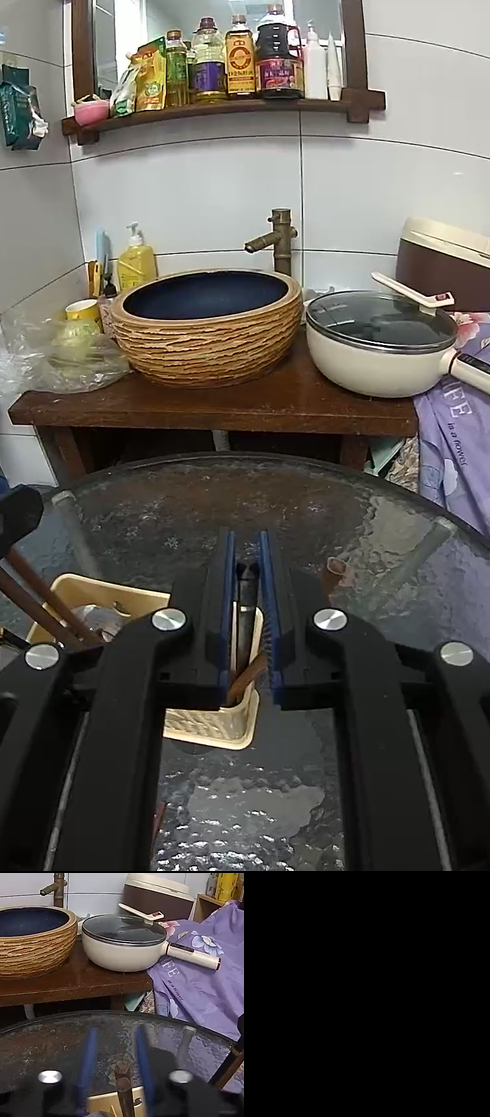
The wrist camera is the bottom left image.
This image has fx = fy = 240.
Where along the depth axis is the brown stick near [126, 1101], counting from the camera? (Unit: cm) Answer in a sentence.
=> The distance from the camera to the brown stick near [126, 1101] comes out to 12.2 cm.
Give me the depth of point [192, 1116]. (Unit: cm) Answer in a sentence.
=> Point [192, 1116] is at a depth of 6.5 cm.
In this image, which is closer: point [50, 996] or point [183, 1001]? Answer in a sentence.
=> Comparing point [50, 996] with point [183, 1001], the nearer to the camera is point [50, 996].
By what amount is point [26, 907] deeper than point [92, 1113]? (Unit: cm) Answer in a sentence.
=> Along the optical axis, point [26, 907] lies beyond point [92, 1113] by 66.0 cm.
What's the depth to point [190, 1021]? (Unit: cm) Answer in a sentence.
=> In this image, the depth of point [190, 1021] is roughly 77.6 cm.
